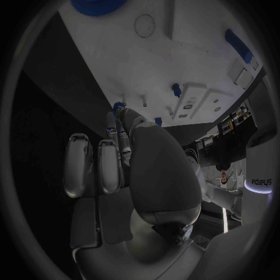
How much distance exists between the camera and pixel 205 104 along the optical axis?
153mm

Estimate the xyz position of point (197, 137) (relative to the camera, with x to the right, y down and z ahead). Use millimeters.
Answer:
(392, -9, 429)

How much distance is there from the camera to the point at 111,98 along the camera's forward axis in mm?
147

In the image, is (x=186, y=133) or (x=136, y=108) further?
(x=186, y=133)

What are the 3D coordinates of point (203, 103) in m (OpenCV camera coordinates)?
(0.167, -0.072, 0.149)

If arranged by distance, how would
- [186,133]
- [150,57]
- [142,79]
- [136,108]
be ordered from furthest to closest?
[186,133] → [136,108] → [142,79] → [150,57]

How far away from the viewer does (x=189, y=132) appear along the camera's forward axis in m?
0.335

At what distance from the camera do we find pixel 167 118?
0.224m

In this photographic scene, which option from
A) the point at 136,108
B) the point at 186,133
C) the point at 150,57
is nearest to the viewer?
the point at 150,57

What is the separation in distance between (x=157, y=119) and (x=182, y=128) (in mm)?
149

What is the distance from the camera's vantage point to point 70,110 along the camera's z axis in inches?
6.06

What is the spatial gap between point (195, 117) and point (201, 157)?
1.604 metres

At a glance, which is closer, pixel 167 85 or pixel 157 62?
pixel 157 62

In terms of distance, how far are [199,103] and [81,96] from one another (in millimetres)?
268

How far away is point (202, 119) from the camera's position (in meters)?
0.225

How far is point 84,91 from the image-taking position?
0.402ft

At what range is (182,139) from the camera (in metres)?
0.437

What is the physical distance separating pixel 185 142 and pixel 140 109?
474 millimetres

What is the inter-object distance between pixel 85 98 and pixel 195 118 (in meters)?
0.307

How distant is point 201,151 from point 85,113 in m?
1.831

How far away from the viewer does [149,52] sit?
79mm

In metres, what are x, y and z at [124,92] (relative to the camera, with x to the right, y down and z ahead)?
(-0.024, -0.070, 0.139)
